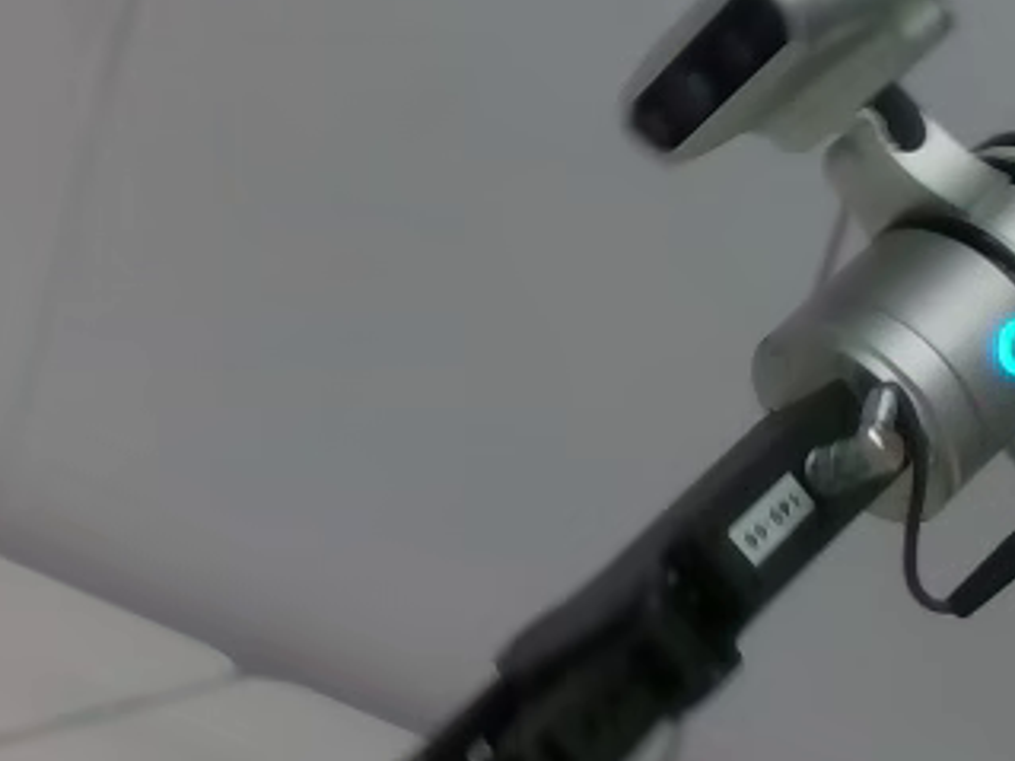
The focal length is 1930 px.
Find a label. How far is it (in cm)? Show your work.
Location: (777, 514)
Edges: (741, 549), (804, 490)
Apparent span = √((804 − 741)² + (549 − 490)²) = 86 px
Physical span ≈ 2.2 cm
Distance from the camera = focal length × physical span / apparent span = 1930 × 2.2 / 86 = 49.4 cm
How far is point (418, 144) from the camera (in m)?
0.920
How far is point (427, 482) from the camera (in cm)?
91.6
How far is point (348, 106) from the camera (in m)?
0.931
